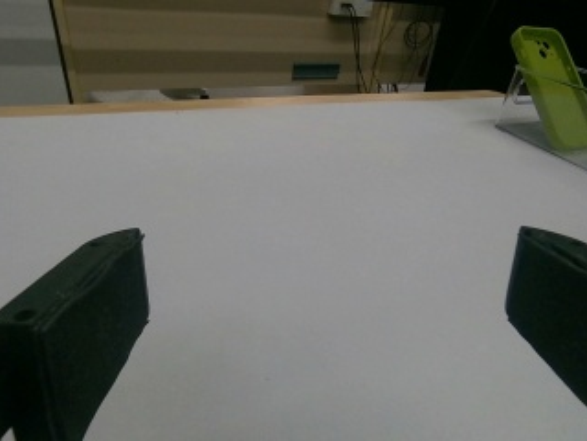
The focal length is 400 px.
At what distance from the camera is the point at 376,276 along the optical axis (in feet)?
0.79

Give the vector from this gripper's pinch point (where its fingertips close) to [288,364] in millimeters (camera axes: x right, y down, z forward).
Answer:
(-9, 58, 68)

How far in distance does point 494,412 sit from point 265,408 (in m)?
0.10

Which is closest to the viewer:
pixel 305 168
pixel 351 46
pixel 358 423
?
pixel 358 423

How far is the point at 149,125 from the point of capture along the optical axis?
389 millimetres

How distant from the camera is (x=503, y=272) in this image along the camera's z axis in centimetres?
25.6

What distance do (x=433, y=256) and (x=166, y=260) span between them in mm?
169

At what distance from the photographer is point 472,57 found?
134.4 centimetres

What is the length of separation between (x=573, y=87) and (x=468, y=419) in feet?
1.28

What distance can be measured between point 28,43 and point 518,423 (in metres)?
1.46

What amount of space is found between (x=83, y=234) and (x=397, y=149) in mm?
297

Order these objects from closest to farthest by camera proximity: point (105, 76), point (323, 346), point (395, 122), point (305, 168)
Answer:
point (323, 346) < point (305, 168) < point (395, 122) < point (105, 76)

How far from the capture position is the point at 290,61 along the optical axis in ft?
5.11

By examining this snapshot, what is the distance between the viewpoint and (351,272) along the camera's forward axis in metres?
0.24

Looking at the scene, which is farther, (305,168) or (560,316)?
(305,168)

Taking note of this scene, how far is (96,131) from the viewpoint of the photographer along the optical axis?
36.7cm

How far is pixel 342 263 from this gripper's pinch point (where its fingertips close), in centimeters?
13.6

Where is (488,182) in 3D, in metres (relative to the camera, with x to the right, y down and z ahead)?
(0.177, -0.034, 0.365)

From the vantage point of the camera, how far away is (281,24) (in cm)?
146.4

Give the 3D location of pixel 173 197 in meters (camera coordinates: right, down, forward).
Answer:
(-0.087, -0.017, 0.287)

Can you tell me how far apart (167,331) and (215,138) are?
23.4 cm

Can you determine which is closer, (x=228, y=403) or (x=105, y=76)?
(x=228, y=403)

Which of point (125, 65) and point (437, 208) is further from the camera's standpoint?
point (125, 65)

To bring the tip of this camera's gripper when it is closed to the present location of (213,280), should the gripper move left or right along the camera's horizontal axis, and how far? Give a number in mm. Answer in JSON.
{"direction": "left", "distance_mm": 51}

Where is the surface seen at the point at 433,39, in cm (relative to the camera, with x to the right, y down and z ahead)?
(60.7, -78.4, 173.4)

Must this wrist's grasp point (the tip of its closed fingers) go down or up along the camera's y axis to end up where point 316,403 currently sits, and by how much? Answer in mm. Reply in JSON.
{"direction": "down", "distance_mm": 69}

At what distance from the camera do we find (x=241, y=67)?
1490 millimetres
